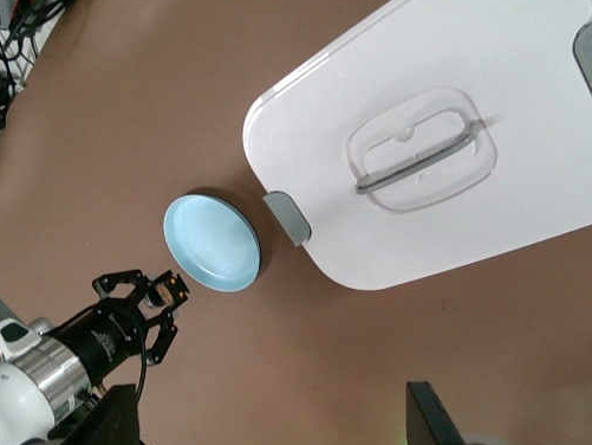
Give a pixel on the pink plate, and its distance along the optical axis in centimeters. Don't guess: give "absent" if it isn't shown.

absent

Locate the blue plate with one point. Don't guess: give "absent" if it isn't shown.

x=214, y=244

Am I right that pixel x=220, y=149 is closer to the camera than the box at pixel x=513, y=70, or not? Reply YES or NO. Don't guess: give "absent" if it isn't shown.

NO

